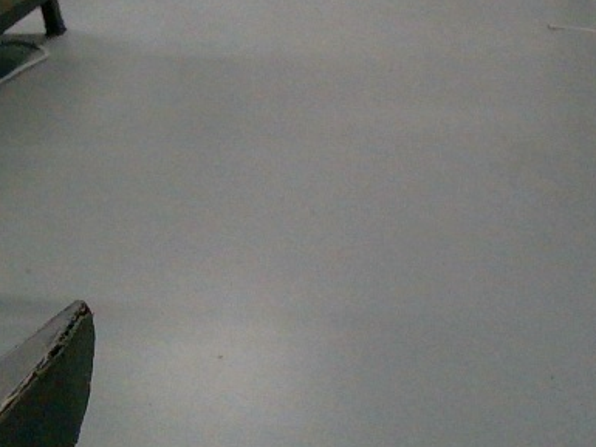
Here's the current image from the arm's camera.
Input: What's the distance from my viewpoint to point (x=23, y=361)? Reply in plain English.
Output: Estimated at 8.2 cm.
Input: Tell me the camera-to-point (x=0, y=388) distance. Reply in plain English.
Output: Roughly 7.7 cm from the viewpoint.
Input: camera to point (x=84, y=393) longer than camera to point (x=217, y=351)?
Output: No.
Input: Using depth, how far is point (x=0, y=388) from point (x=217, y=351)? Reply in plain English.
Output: About 71.2 cm.
